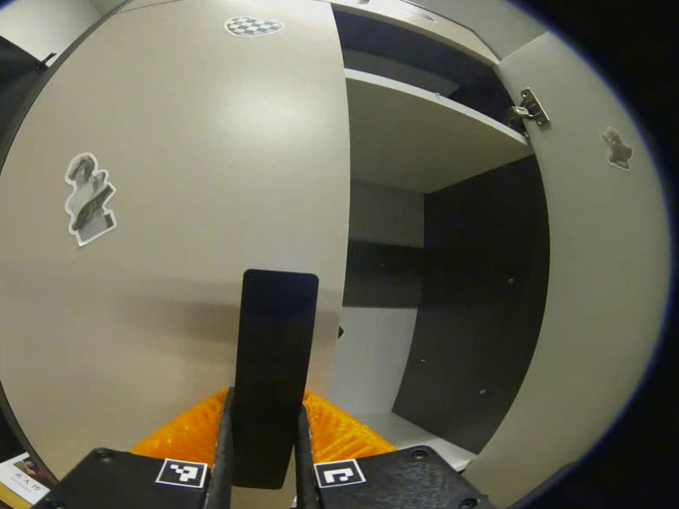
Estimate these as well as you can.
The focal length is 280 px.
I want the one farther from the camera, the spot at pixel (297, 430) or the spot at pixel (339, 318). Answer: The spot at pixel (339, 318)
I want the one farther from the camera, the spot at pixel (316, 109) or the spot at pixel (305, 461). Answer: The spot at pixel (316, 109)
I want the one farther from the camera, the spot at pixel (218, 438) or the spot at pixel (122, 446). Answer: The spot at pixel (122, 446)
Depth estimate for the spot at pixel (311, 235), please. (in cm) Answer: 14.2 cm
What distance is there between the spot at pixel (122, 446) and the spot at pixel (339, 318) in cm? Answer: 17.8 cm
